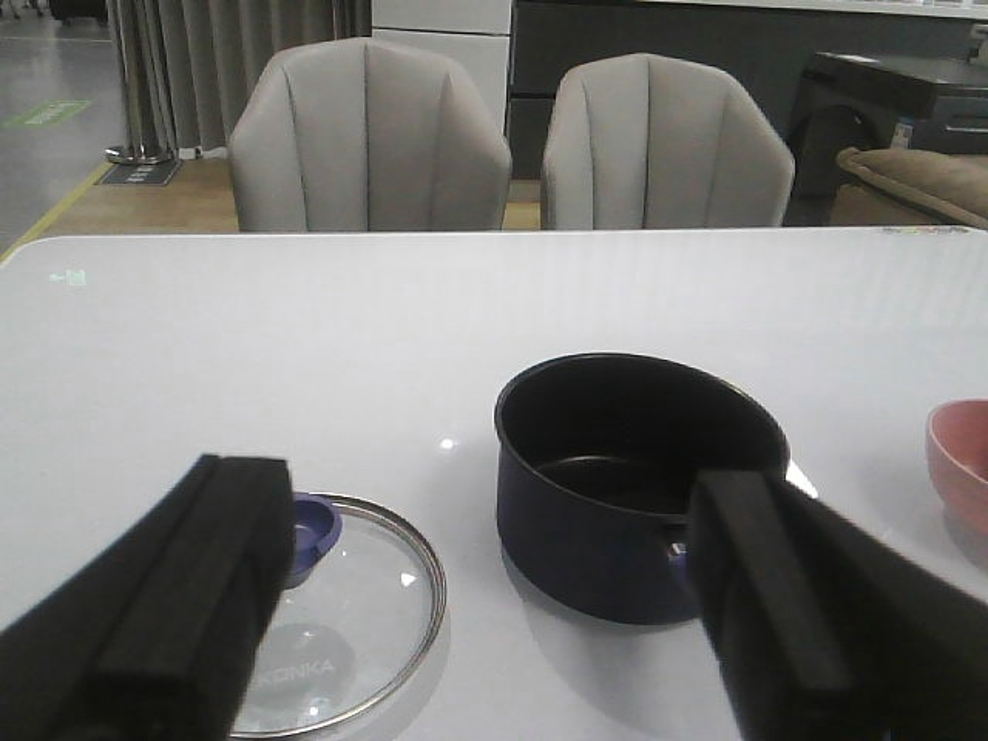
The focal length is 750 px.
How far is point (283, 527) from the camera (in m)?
0.101
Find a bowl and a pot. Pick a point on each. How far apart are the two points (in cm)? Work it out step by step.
Bowl: at (959, 423), depth ≈ 53.5 cm
Pot: at (609, 436), depth ≈ 53.7 cm
Difference across the image ≈ 24.5 cm
Depth difference = 53.7 - 53.5 = 0.2 cm
Total distance = √(difference across the image² + depth difference²) = √(24.5² + 0.2²) = 24.5 cm
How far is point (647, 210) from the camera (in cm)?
147.7
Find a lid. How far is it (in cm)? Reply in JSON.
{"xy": [355, 629], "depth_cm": 41.0}
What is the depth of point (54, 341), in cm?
66.2
